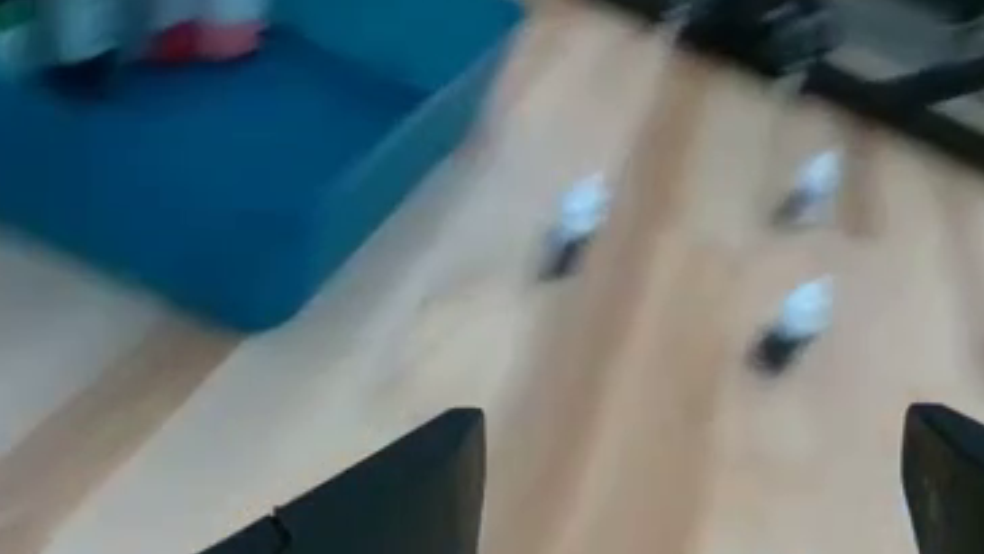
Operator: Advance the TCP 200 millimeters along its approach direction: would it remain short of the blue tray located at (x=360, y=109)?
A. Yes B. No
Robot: A.
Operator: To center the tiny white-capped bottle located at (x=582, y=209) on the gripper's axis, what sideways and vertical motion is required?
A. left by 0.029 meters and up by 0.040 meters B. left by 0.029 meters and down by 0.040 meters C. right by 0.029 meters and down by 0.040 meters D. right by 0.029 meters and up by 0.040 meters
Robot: B.
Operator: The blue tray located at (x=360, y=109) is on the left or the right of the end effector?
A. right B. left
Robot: B.
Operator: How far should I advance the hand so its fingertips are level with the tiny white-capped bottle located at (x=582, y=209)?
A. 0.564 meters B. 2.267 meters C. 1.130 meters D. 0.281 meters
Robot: D.
